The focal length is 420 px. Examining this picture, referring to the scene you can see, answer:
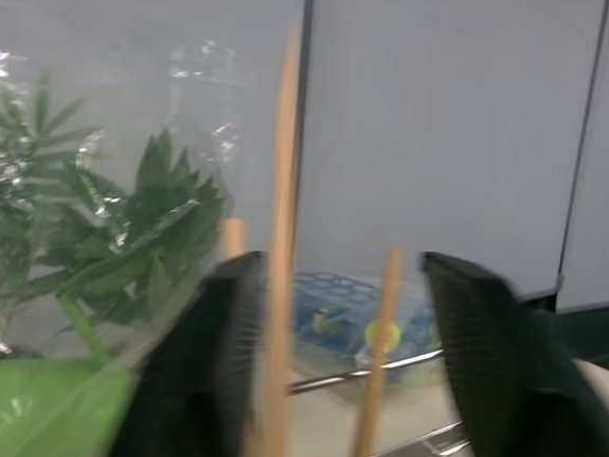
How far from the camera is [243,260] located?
86 millimetres

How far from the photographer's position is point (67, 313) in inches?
9.67

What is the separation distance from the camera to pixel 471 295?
0.078m

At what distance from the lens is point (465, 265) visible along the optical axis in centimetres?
9.0

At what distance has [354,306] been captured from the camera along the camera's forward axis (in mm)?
516

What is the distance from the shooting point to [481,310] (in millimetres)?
74

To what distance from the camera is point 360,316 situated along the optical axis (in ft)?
1.576
